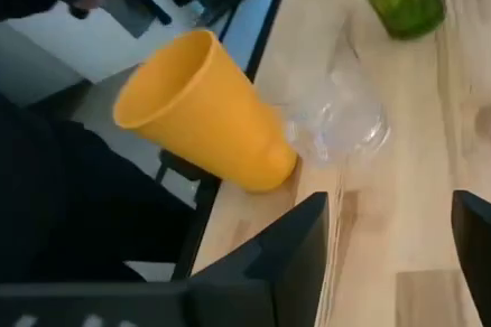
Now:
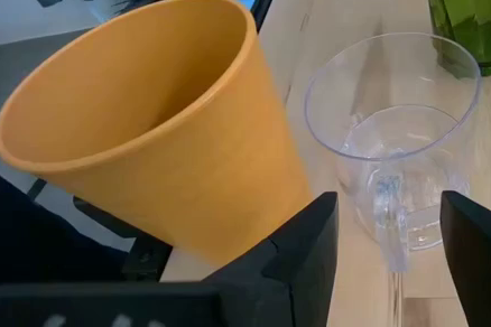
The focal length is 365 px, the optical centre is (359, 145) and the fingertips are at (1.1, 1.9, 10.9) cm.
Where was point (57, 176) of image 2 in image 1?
[138, 129]
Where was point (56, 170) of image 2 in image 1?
[136, 126]
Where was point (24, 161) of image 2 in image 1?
[124, 124]
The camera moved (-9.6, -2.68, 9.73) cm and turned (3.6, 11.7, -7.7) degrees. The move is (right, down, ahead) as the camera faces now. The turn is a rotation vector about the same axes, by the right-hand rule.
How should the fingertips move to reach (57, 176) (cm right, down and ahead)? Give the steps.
Match in image 1: (138, 129)
Lens distortion: small
With the camera's turn undone = (138, 129) rotated by (-3.6, -11.7, 7.7) degrees = (25, 111)
Disparity in y = 111 − 176 = -65 px
Pixels from centre = 111 − 145 = -34 px
Depth = (focal length × move down − pixels from centre × move ahead) / disparity = (365 × (-2.68) − (-34) × 9.73) / (-65) = (-978.2 − (-330.82)) / (-65) = -647.38 / (-65) = 10.0 cm
Right of the camera ≈ -8.4 cm
Down from the camera ≈ 0.9 cm
From the fingertips = (right, down, depth) − fingertips = (-8.4, 0.9, 10.0) − (1.1, 1.9, 10.9) = (-9.5, -1.0, -0.9) cm
Between the fingers? no
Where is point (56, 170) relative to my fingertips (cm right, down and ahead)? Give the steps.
Match in image 1: (136, 126)
Lens distortion: small
With the camera's turn undone = (136, 126) rotated by (-3.6, -11.7, 7.7) degrees = (23, 108)
Disparity in y = 108 − 170 = -62 px
Pixels from centre = 108 − 145 = -37 px
Depth = (focal length × move down − pixels from centre × move ahead) / disparity = (365 × (-2.68) − (-37) × 9.73) / (-62) = (-978.2 − (-360.01)) / (-62) = -618.19 / (-62) = 10.0 cm
Right of the camera = (x − centre x) × depth / focal length = (56 − 359) × 10.0 / 365 = -8.3 cm
Down from the camera = (y − centre y) × depth / focal length = (170 − 145) × 10.0 / 365 = 0.7 cm
From the fingertips = (right, down, depth) − fingertips = (-8.3, 0.7, 10.0) − (1.1, 1.9, 10.9) = (-9.4, -1.2, -0.9) cm
Between the fingers? no
